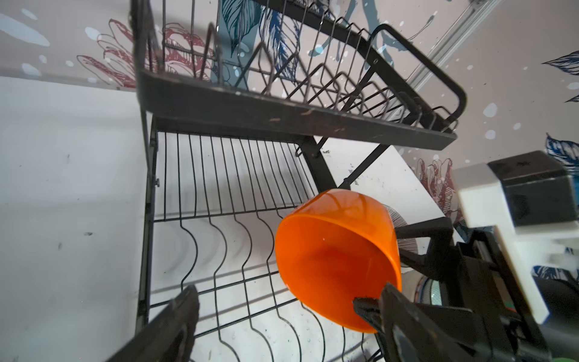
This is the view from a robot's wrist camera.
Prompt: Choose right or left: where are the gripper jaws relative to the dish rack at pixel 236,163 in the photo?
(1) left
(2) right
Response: 2

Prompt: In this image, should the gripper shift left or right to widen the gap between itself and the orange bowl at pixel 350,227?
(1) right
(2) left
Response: 2

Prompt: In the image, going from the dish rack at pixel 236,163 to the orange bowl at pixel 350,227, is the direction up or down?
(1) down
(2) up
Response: 1

